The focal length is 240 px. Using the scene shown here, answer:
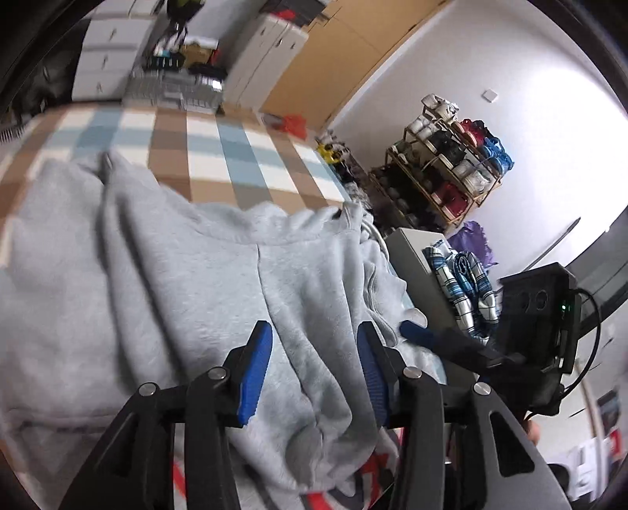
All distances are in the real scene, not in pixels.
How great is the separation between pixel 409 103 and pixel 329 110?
2.293 feet

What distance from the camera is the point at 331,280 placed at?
245mm

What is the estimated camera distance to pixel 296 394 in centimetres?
17.4

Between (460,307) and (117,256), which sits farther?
(460,307)

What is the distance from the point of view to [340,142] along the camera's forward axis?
171.4cm

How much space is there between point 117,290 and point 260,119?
173.5cm

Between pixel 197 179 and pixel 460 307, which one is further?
pixel 460 307

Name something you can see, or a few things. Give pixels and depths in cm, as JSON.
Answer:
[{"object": "blurred grey sweatshirt", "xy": [176, 255], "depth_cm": 15.3}]

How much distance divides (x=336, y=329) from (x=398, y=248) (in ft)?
0.95

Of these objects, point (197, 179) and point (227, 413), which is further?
point (197, 179)

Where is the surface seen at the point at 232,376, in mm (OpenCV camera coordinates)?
(-29, 38, 77)

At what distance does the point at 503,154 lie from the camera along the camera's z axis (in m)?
0.91

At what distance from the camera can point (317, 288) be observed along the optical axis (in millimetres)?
237

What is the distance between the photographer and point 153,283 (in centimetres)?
13.3

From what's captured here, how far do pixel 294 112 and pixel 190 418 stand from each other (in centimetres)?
209.5

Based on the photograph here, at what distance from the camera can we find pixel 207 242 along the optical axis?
0.609ft

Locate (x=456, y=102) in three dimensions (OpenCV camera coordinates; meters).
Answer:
(0.973, -1.141, 1.147)

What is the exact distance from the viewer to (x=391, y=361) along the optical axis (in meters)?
0.09
